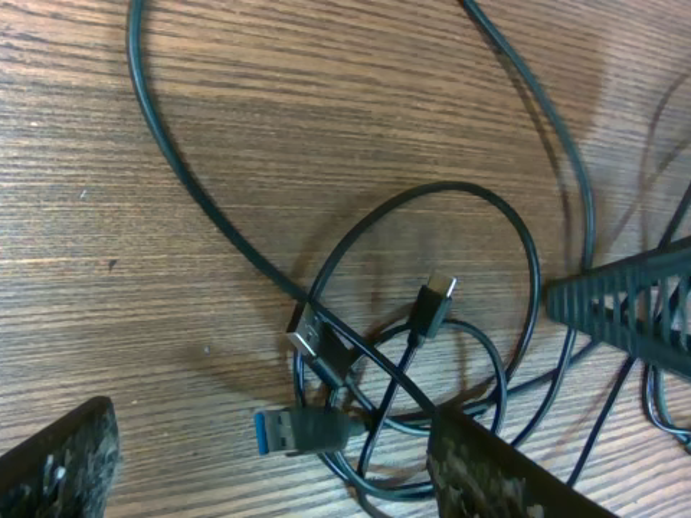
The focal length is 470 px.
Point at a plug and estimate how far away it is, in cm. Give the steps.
Location: (297, 430)
Endpoints: (309, 407), (311, 451)
Apparent span = sqrt((311 - 309)^2 + (451 - 407)^2) = 44 px
Physical span ≈ 1.4 cm
Depth = focal length * physical span / apparent span = 470 * 1.4 / 44 = 15.0 cm
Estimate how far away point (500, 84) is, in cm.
17.6
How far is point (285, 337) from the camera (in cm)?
15.6
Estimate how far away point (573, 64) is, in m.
0.19
